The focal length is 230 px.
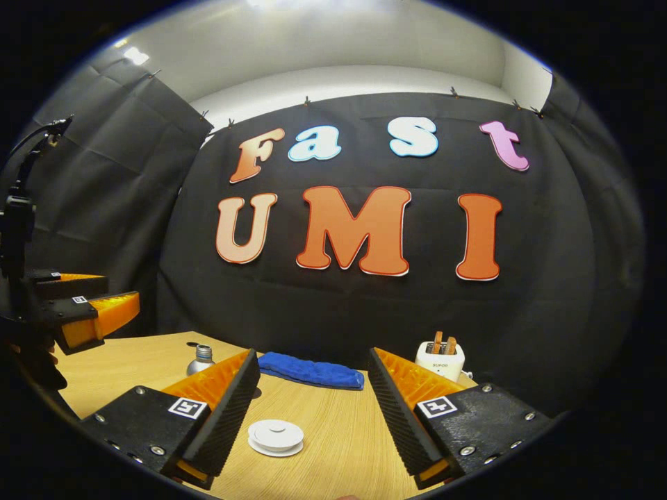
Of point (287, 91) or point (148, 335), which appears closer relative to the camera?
point (148, 335)

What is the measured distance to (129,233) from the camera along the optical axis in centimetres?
61.4

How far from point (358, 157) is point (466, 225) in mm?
459

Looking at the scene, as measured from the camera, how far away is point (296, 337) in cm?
68.3

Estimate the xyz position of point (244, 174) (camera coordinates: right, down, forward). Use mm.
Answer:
(-387, -387, 886)

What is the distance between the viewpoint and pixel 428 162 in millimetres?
658

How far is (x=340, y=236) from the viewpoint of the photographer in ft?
2.267

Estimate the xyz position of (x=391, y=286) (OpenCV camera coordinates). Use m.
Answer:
(0.171, 0.119, 0.626)

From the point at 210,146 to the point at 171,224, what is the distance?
616 millimetres

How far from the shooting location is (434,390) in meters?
0.080

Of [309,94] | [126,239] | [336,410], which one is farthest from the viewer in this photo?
[309,94]

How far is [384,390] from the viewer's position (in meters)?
0.097

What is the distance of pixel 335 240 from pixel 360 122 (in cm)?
63.1

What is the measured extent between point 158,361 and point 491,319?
98.8cm

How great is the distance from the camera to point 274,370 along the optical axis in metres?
0.546

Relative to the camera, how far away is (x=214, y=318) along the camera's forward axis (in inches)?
29.22

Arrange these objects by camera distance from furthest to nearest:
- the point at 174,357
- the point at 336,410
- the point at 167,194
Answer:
1. the point at 167,194
2. the point at 174,357
3. the point at 336,410

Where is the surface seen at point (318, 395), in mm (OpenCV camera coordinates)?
(-27, 420, 453)

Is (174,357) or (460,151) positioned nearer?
(174,357)

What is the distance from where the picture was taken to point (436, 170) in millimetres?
640

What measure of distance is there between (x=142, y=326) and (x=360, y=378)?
2.957 feet

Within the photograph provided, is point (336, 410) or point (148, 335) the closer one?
point (336, 410)

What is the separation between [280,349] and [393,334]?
0.388 meters
